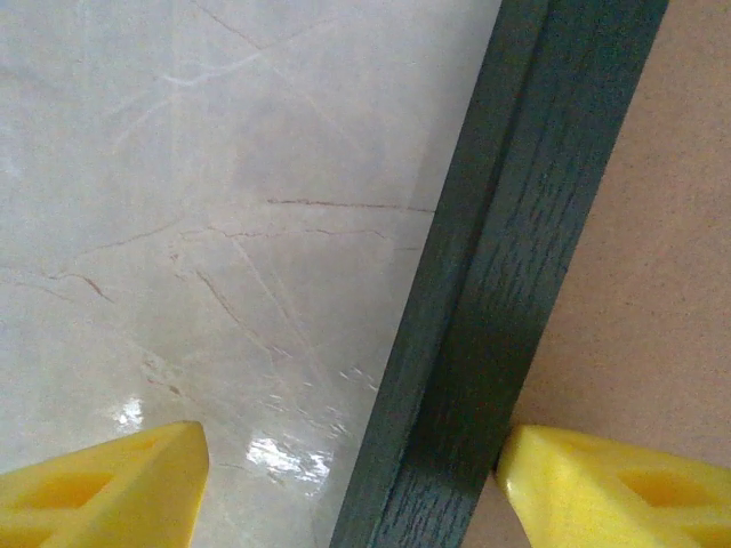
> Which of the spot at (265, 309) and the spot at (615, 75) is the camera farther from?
The spot at (265, 309).
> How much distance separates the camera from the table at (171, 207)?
9.1 cm.
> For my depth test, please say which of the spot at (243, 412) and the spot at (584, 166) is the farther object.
The spot at (243, 412).
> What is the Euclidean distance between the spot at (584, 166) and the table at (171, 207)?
7.8 cm.
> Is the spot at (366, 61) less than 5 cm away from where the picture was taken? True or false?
False.
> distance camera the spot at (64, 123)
8.5 cm.
